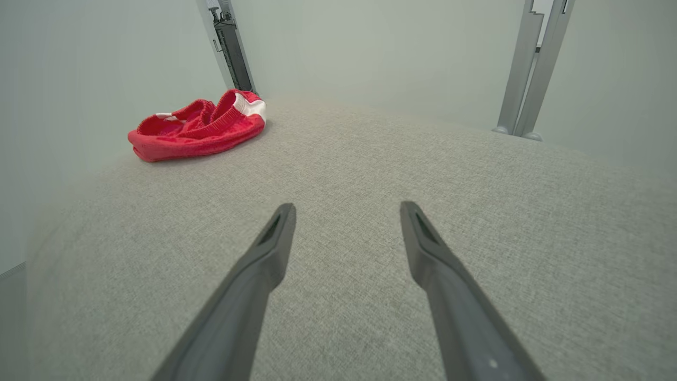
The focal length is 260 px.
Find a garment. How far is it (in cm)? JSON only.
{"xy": [201, 130], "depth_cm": 35.6}
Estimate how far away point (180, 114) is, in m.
0.375
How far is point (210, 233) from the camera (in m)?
0.229
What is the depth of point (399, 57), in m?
0.682
